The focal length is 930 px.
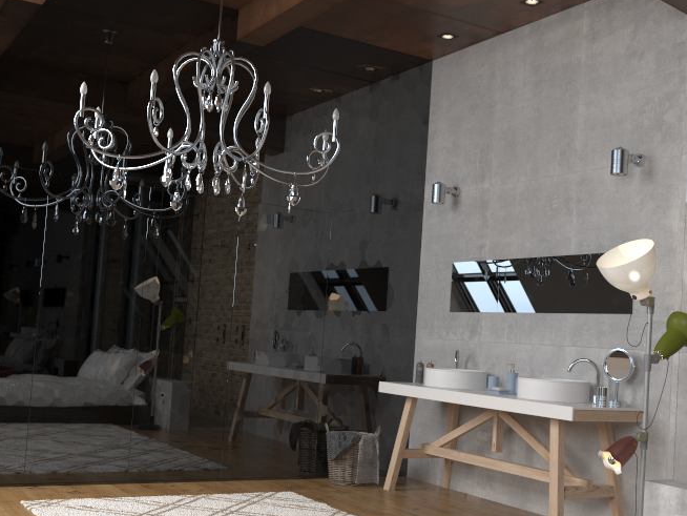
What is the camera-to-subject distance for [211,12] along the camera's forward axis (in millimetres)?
6694

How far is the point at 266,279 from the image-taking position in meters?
6.81

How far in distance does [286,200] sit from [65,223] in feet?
5.24

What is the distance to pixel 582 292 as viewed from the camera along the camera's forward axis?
5.84m

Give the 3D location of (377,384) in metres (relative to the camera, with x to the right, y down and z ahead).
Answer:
(0.27, 0.98, 7.24)

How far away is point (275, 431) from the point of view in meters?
6.79

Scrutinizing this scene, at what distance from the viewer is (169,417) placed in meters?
6.40

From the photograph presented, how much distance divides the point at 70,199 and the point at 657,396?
3.86 metres

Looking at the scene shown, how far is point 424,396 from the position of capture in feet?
20.5

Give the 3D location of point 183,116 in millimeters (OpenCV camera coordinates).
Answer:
(-1108, -981, 6554)

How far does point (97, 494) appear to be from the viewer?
19.0 ft

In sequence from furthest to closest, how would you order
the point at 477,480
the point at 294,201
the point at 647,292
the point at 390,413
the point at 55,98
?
the point at 390,413
the point at 477,480
the point at 55,98
the point at 294,201
the point at 647,292

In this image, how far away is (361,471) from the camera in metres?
6.62

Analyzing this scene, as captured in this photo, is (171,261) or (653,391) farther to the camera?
(171,261)

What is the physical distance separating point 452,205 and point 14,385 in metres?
3.39

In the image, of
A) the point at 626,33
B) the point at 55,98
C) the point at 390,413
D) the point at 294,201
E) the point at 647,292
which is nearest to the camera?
the point at 647,292

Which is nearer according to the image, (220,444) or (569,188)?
(569,188)

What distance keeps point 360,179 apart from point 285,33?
130 centimetres

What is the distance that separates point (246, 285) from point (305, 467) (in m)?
1.43

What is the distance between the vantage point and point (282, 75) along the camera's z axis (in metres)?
6.95

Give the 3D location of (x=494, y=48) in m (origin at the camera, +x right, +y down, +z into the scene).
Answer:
(1.12, -1.55, 6.92)

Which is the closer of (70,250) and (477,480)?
(70,250)

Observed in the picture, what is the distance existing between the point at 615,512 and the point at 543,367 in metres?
1.09
